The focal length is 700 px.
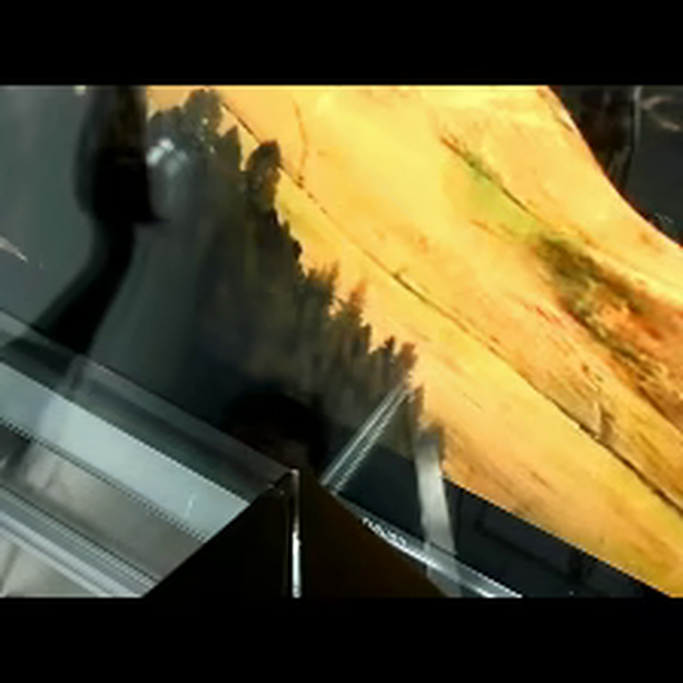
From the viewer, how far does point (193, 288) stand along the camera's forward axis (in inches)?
15.95

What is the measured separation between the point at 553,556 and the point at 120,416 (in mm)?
276

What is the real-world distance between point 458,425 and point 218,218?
0.564 feet

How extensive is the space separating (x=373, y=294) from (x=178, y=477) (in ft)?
0.590

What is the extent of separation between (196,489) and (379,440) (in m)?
0.128

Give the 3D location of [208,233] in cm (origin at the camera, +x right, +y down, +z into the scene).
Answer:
(-4.9, -8.1, 38.9)

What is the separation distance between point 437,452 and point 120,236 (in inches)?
8.74

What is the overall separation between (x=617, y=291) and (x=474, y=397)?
8.5 cm

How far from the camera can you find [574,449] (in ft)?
1.151

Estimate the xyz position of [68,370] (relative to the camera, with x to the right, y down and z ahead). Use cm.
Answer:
(-15.1, -0.6, 46.4)

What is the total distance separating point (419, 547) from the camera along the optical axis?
0.405 m

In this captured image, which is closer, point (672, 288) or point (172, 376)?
point (672, 288)

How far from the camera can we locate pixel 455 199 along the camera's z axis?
0.330 m

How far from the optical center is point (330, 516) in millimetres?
163

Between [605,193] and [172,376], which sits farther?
[172,376]

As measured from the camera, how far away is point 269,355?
40.0cm

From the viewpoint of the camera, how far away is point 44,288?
1.477 feet

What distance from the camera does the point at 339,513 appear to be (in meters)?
0.165

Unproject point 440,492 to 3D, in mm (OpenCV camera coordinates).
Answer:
(80, 63, 387)

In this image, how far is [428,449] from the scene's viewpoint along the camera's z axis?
0.381 m
